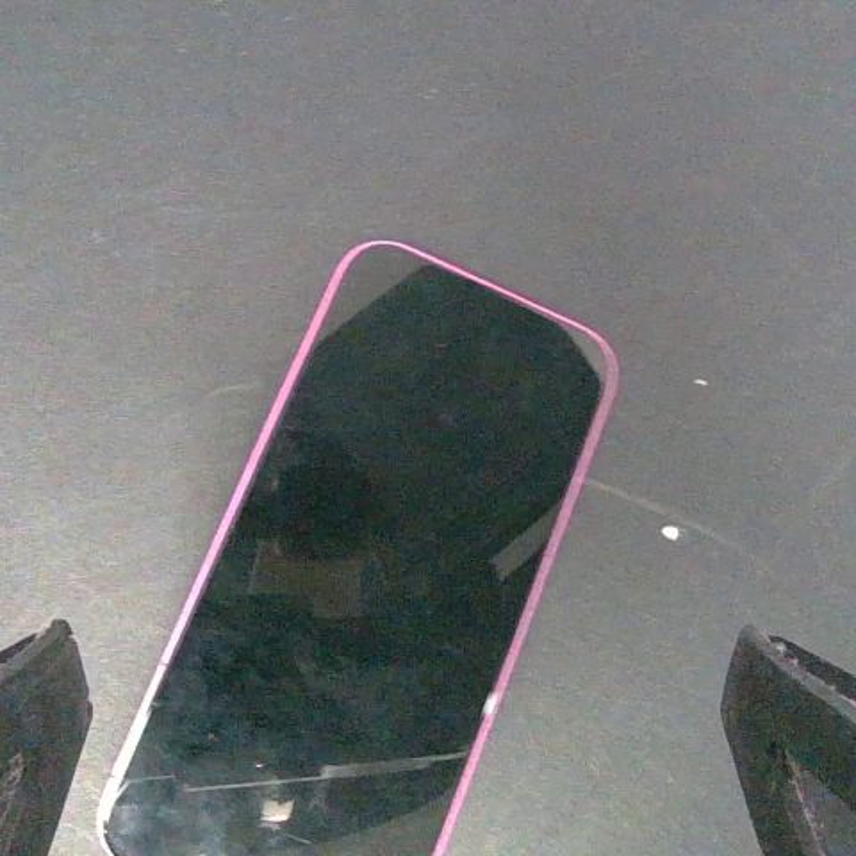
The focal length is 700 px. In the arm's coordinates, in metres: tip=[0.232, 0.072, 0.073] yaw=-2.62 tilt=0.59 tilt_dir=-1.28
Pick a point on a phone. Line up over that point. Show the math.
Phone: at (318, 708)
Spot straight below the gripper: (364, 612)
Gap right in the picture ≈ -0.010 m
Gap up in the picture ≈ -0.022 m
Picture right, in the arm's axes = (cos(yaw), sin(yaw)) = (cos(-2.62), sin(-2.62)) = (-0.867, -0.498)
Picture up, in the arm's axes = (-sin(yaw), cos(yaw)) = (0.498, -0.867)
Move = gap right · picture right + gap up · picture up = -0.010 · (-0.867, -0.498) + (-0.022) · (0.498, -0.867) = (-0.002, 0.024) m
New position = tip + move = (0.232, 0.072) + (-0.002, 0.024) = (0.230, 0.096) m
Distance to move = √((-0.002)² + 0.024²) = 0.024 m
Lined up before moving (within 0.02 m)? 0.024 ≥ 0.02, so no
